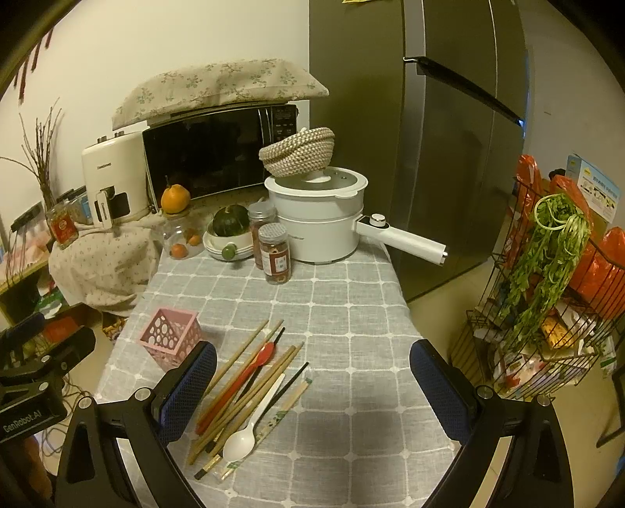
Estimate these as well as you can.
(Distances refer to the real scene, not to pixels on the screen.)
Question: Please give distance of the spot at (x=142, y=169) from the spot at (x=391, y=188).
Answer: 77.5cm

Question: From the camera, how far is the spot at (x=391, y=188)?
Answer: 61.5cm

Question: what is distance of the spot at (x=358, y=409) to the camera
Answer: 29.7cm

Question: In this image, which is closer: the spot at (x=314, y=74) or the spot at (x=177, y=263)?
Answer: The spot at (x=177, y=263)

